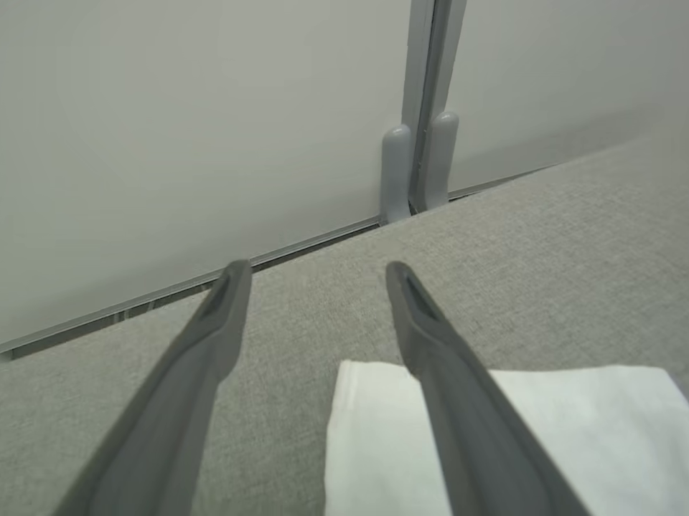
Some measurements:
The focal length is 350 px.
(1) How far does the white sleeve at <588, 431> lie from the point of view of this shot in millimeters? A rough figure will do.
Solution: 124 millimeters.
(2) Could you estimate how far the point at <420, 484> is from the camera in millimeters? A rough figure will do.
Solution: 119 millimeters.
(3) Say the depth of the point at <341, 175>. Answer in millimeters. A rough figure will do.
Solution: 460 millimeters.
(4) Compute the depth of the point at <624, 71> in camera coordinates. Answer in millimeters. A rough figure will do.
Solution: 475 millimeters.
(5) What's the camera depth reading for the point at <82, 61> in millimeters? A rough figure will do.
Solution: 273 millimeters.
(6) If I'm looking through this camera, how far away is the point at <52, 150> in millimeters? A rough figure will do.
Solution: 318 millimeters.
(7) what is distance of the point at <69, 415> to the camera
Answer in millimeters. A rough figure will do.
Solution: 148 millimeters.
